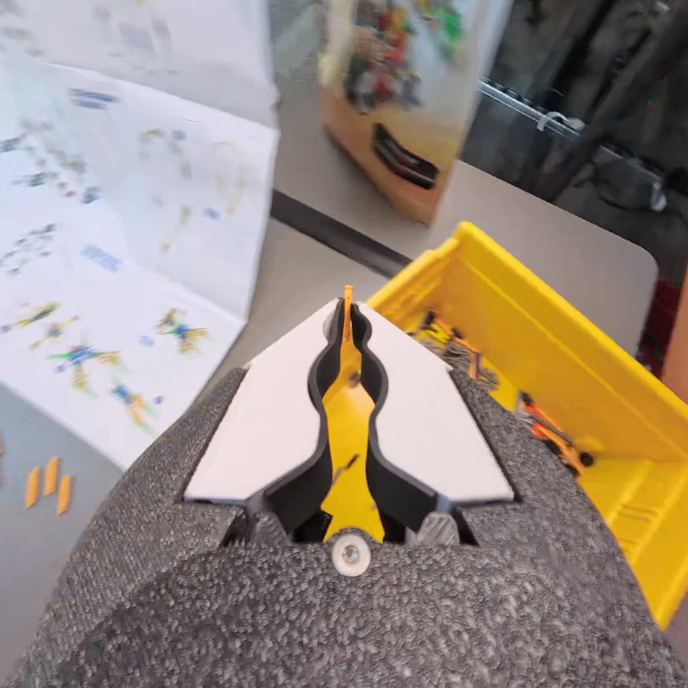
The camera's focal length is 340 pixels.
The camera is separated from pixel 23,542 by 0.243 metres.
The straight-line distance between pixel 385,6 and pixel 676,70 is 2.159 metres.
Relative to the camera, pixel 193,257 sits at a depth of 0.282 metres.
